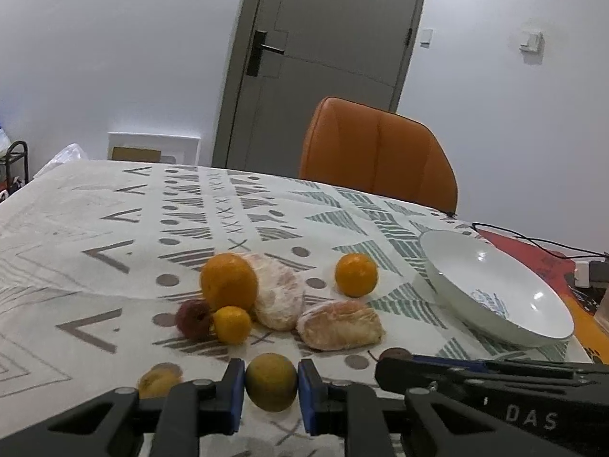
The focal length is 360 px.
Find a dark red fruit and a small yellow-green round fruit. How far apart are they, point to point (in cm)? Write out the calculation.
Dark red fruit: pixel (193, 318), depth ≈ 21.6 cm
Small yellow-green round fruit: pixel (272, 387), depth ≈ 13.3 cm
Offset in the image plane ≈ 5.2 cm
Depth offset = 21.6 - 13.3 = 8.3 cm
Total distance = sqrt(offset in the image plane^2 + depth offset^2) = sqrt(5.2^2 + 8.3^2) = 9.8 cm
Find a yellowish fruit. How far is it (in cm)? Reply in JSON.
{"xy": [160, 380], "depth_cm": 16.3}
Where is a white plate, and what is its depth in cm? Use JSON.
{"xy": [516, 327], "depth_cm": 25.0}
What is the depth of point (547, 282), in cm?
49.8
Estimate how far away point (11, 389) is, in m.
0.149
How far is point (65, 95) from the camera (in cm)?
133.8
